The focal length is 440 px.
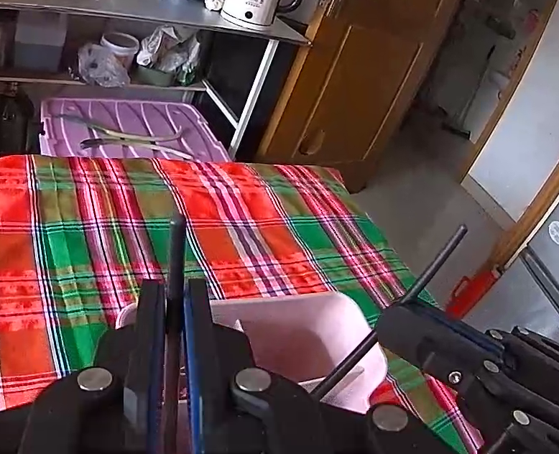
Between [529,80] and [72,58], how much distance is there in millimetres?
2609

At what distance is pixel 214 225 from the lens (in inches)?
19.16

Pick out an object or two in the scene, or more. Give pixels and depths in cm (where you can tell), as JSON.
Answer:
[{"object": "pink plastic utensil holder", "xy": [297, 337], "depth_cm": 28.1}, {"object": "purple bin lid", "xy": [132, 128], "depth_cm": 123.3}, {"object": "black chopstick", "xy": [177, 251]}]

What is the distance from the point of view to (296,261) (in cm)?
50.4

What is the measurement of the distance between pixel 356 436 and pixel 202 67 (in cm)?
156.3

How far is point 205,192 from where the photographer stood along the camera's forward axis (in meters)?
0.52

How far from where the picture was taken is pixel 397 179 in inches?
99.58

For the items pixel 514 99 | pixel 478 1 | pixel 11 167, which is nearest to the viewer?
pixel 11 167

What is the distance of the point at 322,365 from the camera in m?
0.29

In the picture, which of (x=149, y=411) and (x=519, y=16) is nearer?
(x=149, y=411)

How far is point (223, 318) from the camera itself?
0.798 ft

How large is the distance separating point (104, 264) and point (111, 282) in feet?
0.07

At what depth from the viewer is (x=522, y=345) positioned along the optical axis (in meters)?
0.17

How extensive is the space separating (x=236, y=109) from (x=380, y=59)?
59.9 centimetres

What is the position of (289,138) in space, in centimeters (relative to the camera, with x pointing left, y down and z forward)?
(-3.8, -30.8, 153.3)

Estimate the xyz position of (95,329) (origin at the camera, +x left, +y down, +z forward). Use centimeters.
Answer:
(14.5, 8.6, 32.9)

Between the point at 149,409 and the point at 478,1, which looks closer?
the point at 149,409

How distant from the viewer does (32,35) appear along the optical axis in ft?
3.47
